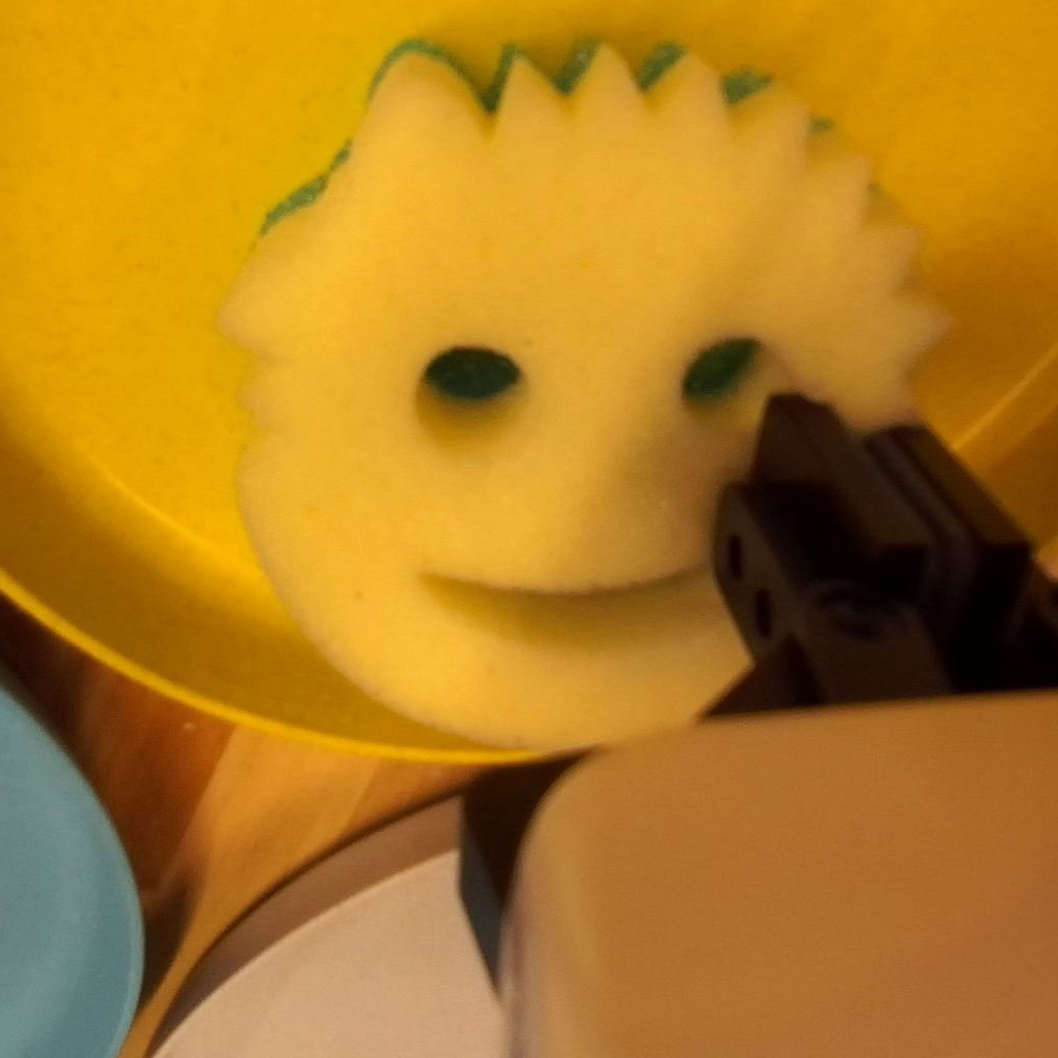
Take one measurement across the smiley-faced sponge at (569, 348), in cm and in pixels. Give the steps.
Real size ~ 9.3 cm
Edge pixels: (351, 680), (734, 100)
Size in the image = sqrt((734 - 351)**2 + (680 - 100)**2) = 695 px
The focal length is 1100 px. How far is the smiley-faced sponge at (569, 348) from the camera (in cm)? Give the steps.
Distance = focal length * real size / size in the image = 1100 * 9.3 / 695 = 14.7 cm
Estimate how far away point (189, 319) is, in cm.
17.6
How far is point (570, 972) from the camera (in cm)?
6.5
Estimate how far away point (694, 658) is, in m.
0.166
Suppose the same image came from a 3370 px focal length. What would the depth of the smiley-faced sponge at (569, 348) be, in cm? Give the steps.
Distance = focal length * real size / size in the image = 3370 * 9.3 / 695 = 45.1 cm
